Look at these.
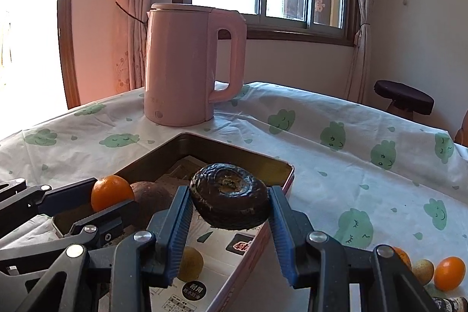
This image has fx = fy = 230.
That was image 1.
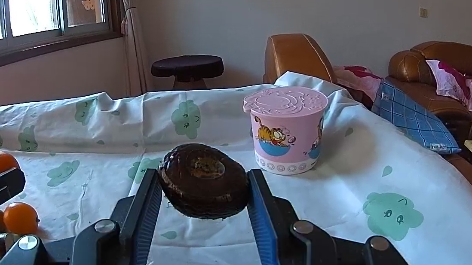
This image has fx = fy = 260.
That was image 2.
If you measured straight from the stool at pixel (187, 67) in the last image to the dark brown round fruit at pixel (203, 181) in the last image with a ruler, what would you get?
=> 1972 mm
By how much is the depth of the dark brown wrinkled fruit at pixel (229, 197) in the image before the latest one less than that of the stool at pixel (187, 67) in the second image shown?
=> 1939 mm
